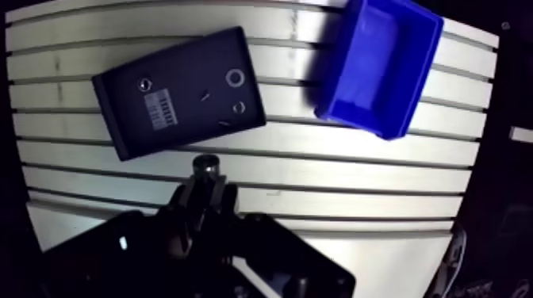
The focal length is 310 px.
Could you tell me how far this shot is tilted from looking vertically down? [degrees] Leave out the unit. 20
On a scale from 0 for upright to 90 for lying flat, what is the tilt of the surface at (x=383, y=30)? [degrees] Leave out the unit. 90
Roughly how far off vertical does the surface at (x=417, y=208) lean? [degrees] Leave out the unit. 90
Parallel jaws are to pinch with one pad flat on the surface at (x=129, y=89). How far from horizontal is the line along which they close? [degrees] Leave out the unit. 89
